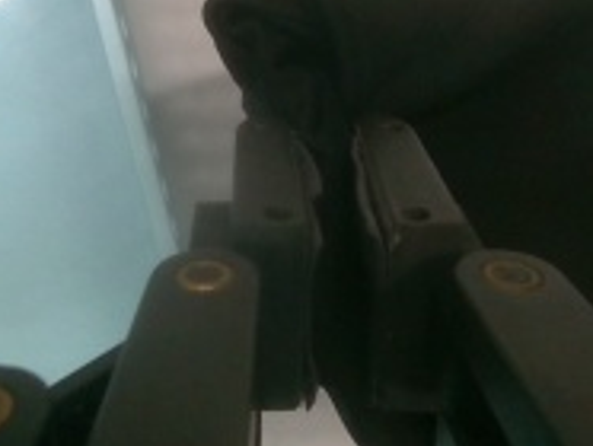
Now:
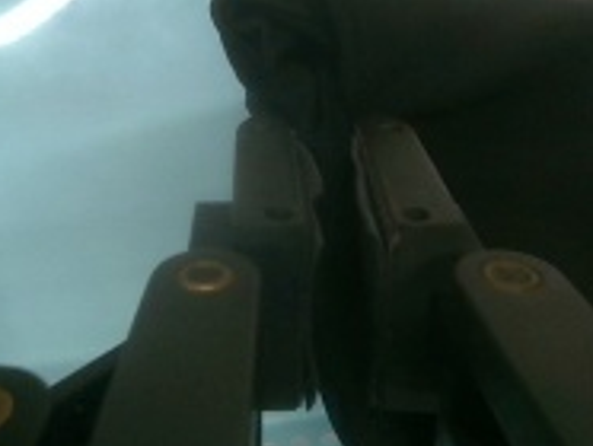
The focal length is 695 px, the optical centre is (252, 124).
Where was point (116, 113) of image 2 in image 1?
out of view
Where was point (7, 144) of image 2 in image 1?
out of view
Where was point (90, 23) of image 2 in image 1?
out of view
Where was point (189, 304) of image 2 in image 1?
on the gripper
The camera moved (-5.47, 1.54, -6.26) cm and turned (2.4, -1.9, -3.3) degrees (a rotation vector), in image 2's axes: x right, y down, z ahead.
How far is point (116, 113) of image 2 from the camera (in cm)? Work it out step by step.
Match in image 1: out of view, so can't triangulate
Depth by eye ≈ 32.7 cm
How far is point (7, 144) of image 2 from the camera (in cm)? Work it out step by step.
Match in image 1: out of view, so can't triangulate
Depth by eye ≈ 32.8 cm
